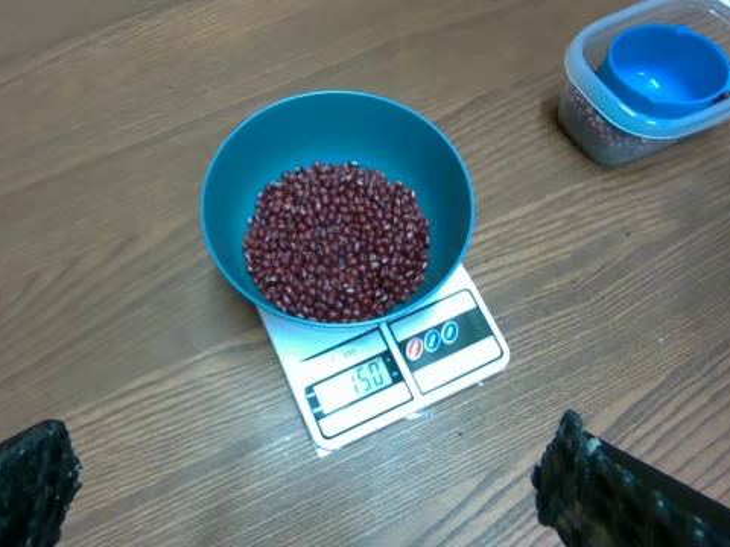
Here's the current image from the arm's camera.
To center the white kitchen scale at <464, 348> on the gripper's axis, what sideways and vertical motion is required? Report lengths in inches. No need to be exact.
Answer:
To line the gripper up with the white kitchen scale at <464, 348> in its own frame, it should move 4 inches to the right and 5 inches down.
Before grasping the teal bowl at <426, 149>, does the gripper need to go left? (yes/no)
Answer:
no
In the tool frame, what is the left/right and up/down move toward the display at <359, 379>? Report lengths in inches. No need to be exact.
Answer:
Aligning the claw with the display at <359, 379> in the gripper's own frame takes 1 inch to the right and 6 inches down.
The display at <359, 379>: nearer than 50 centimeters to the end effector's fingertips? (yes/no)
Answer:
yes
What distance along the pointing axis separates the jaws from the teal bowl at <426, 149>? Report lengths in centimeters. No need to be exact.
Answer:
Something like 27 centimeters.
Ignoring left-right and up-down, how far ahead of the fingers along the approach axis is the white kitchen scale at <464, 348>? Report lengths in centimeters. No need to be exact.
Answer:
Estimated 22 centimeters.
